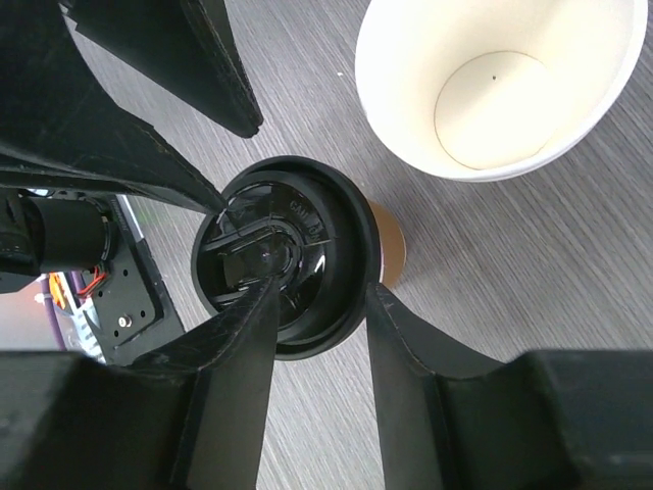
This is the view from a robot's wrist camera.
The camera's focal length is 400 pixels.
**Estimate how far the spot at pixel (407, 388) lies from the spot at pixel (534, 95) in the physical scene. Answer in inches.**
7.2 inches

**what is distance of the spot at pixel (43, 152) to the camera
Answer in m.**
0.069 metres

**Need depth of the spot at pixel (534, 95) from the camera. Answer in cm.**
19.8 centimetres

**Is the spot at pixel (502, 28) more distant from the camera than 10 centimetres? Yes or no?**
yes

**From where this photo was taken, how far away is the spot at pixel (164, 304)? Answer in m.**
0.339 metres

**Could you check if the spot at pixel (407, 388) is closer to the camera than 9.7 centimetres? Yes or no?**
yes

